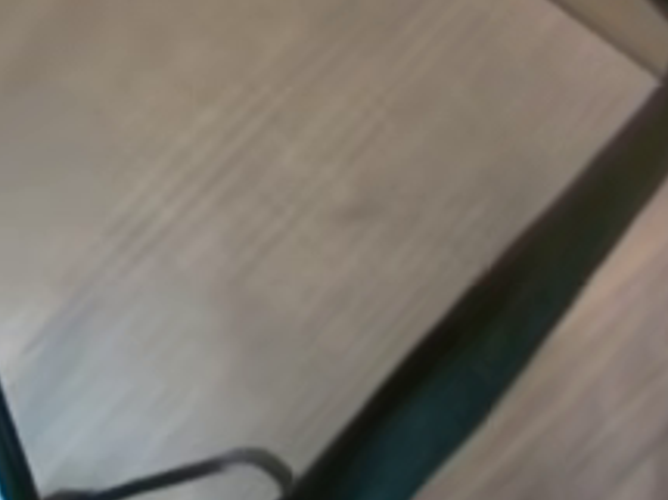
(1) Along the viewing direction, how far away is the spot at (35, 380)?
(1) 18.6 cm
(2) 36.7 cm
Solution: 2
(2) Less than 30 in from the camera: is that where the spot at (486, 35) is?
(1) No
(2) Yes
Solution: 2
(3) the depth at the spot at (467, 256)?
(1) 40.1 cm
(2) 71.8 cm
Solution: 1
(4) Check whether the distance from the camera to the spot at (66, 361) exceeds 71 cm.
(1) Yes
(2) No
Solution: 2
